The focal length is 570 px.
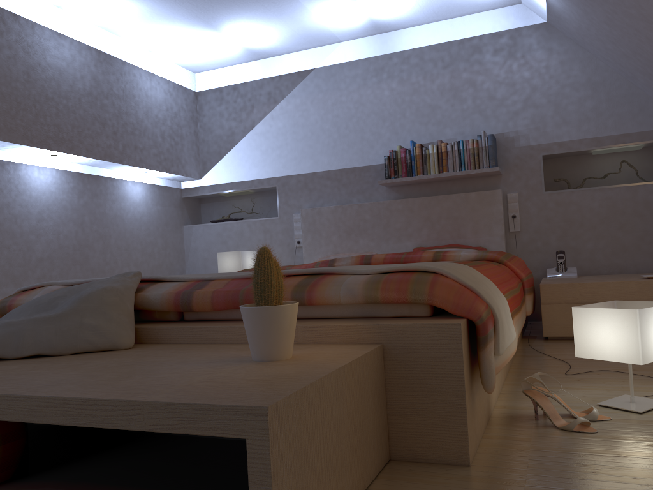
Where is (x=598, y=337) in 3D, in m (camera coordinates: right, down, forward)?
(0.88, 0.30, 1.83)

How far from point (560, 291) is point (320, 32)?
276 centimetres

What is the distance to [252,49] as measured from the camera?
4836mm

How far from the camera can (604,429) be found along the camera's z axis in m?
1.64

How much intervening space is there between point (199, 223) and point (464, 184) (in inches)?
105

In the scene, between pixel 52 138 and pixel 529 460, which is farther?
pixel 52 138

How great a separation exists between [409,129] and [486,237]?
1082 millimetres

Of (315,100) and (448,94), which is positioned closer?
(448,94)

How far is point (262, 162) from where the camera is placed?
5.08 meters

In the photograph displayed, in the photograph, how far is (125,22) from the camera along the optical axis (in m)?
4.17

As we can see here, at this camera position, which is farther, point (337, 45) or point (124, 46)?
point (337, 45)

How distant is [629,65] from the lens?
3.70 m

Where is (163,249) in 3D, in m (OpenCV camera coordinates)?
(-1.47, 0.04, 5.10)

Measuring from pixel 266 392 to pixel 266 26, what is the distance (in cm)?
392

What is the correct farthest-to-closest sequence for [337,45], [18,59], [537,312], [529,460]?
1. [337,45]
2. [537,312]
3. [18,59]
4. [529,460]

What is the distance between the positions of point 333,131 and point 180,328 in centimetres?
335

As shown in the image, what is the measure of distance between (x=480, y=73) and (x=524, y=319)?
2291 millimetres

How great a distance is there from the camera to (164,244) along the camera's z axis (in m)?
5.12

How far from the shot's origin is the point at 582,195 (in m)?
4.08

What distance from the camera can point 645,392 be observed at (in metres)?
2.02

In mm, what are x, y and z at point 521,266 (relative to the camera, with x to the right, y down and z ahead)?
(1121, 123, 3255)

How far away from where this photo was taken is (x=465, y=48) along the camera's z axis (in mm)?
4402

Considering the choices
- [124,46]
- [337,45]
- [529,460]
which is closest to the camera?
[529,460]
